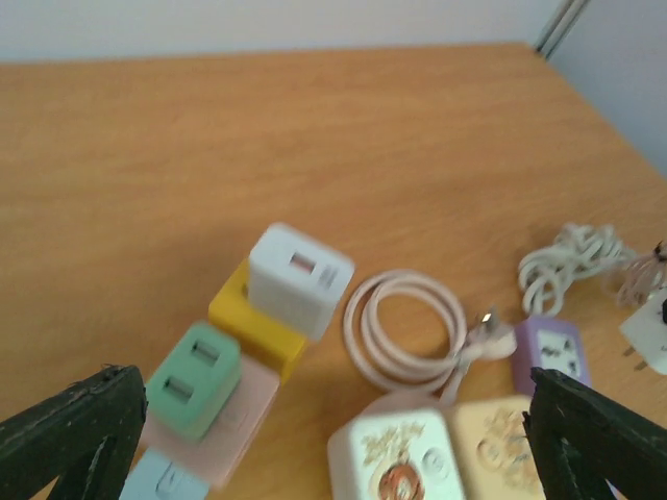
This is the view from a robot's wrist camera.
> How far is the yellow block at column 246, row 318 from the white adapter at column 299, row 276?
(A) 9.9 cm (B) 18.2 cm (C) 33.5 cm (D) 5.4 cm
D
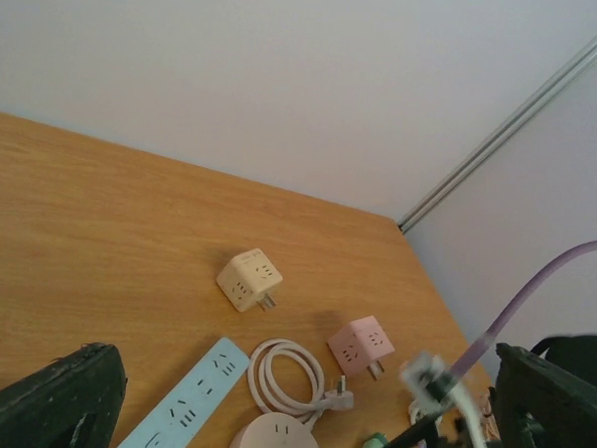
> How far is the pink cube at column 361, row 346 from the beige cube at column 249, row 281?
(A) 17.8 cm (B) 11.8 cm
A
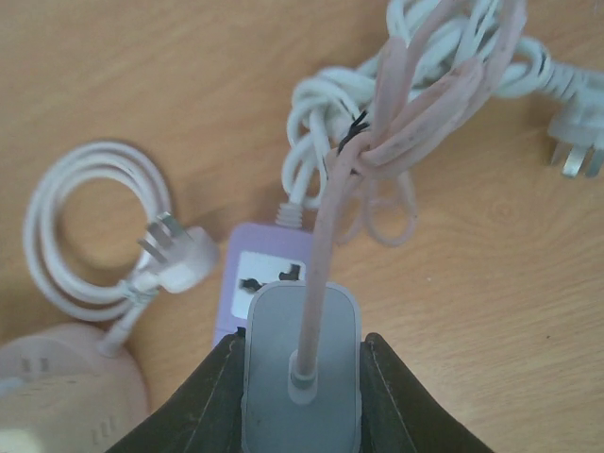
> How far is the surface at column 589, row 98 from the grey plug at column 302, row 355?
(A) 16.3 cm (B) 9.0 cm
A
